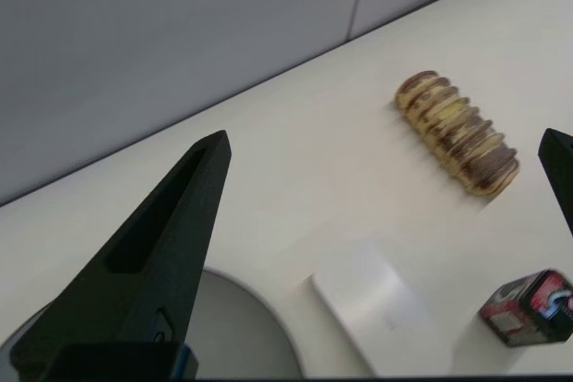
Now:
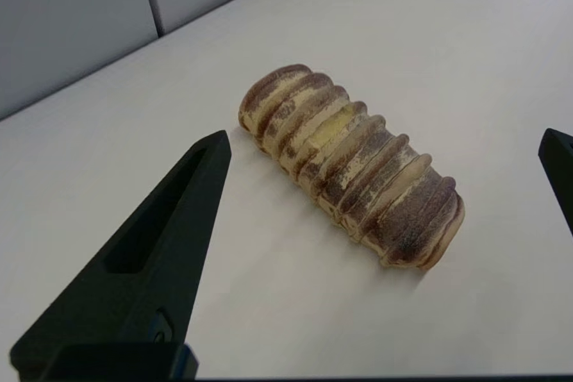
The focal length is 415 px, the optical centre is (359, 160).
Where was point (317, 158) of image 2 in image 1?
[440, 125]
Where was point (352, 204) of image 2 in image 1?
[457, 152]
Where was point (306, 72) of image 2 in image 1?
[437, 76]
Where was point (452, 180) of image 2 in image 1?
[514, 150]
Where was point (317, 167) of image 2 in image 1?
[440, 130]
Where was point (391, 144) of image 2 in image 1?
[483, 124]
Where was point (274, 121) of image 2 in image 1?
[418, 101]
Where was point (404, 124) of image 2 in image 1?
[487, 116]
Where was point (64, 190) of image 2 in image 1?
[299, 121]
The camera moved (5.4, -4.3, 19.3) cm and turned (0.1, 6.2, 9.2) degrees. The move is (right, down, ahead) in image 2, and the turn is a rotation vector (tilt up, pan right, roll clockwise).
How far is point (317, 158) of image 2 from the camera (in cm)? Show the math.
In image 1: (440, 125)
Lens distortion: small
With the camera's turn undone = (440, 125) rotated by (-0.1, -6.2, -9.2) degrees = (388, 117)
Parallax in x = 388 - 317 = 71 px
Pixels from centre = 388 - 359 = 29 px
Depth = (focal length * move right - pixels from centre * move ahead) / parallax = (415 * 5.4 - 29 * 19.3) / 71 = (2241 - 559.7) / 71 = 1681.3 / 71 = 23.7 cm
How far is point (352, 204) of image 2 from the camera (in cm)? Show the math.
In image 1: (457, 152)
Lens distortion: small
With the camera's turn undone = (457, 152) rotated by (-0.1, -6.2, -9.2) degrees = (408, 141)
Parallax in y = 141 - 204 = -63 px
Pixels from centre = 141 - 160 = -19 px
Depth = (focal length * move down - pixels from centre * move ahead) / parallax = (415 * (-4.3) - (-19) * 19.3) / (-63) = (-1784.5 - (-366.7)) / (-63) = -1417.8 / (-63) = 22.5 cm
